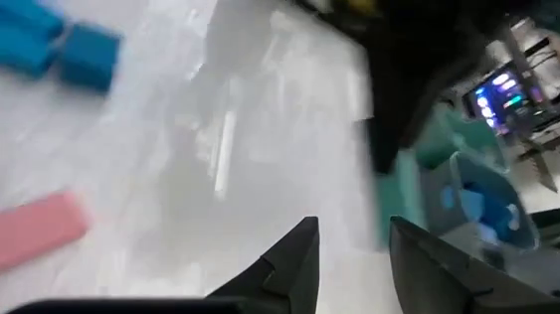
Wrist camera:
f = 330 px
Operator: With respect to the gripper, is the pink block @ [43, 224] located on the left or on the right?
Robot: Left
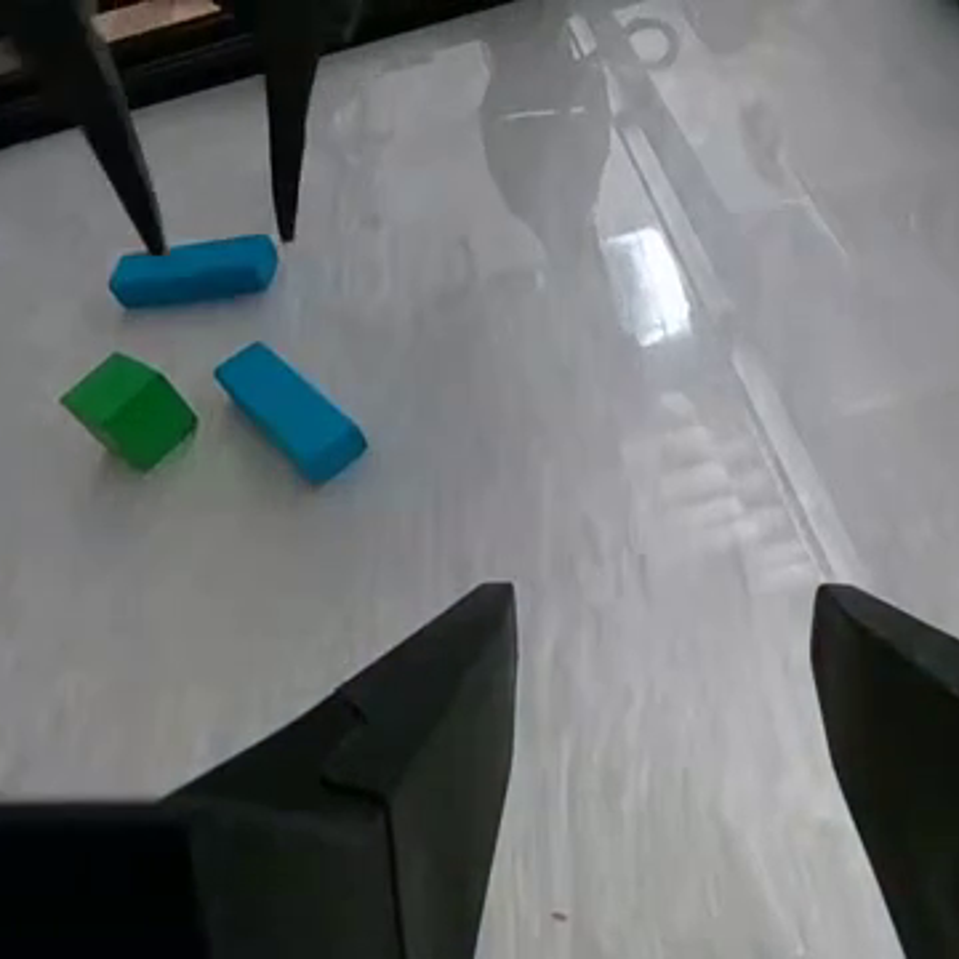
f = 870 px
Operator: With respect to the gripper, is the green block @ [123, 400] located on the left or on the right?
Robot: Left
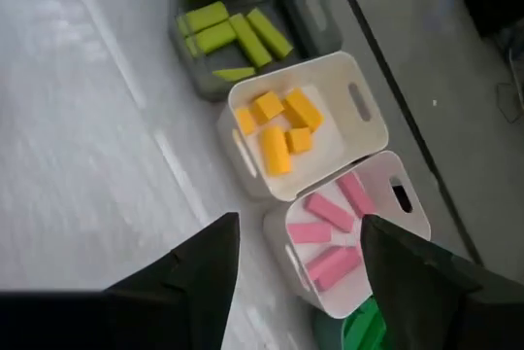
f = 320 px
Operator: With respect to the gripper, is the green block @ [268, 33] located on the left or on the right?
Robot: Left
